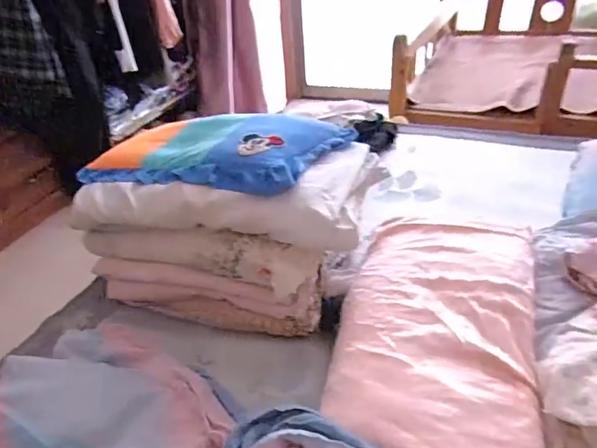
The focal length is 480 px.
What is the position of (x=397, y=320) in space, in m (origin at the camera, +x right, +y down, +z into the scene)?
(0.153, 0.153, 0.773)

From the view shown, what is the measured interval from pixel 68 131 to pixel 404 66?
1348 mm

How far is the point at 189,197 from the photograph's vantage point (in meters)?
0.811

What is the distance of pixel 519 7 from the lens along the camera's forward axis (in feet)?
7.765

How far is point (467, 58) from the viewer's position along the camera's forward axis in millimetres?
2120

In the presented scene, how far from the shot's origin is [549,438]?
0.667 metres

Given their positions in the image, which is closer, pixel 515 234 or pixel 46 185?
pixel 515 234

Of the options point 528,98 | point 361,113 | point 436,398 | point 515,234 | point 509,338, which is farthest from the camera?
point 528,98

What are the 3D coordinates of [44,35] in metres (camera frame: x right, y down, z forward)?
(-0.944, -0.698, 1.703)

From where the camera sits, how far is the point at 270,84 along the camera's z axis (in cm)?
273.9

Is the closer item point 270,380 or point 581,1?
point 270,380

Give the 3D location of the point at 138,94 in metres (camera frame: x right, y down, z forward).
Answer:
(-0.760, -0.611, 2.210)

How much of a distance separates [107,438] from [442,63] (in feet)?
6.518

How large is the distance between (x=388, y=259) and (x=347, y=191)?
15.8 cm

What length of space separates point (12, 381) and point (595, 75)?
170.9 cm

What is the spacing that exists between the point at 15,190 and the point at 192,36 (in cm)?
123.9

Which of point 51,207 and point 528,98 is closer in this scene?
point 528,98

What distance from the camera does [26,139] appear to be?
1.845m

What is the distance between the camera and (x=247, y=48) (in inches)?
101.56

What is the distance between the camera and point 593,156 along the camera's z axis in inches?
45.47

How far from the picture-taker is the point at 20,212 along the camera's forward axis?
1916 mm

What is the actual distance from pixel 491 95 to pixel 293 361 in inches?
55.72

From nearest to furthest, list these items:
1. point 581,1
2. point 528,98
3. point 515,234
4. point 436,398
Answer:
1. point 436,398
2. point 515,234
3. point 528,98
4. point 581,1
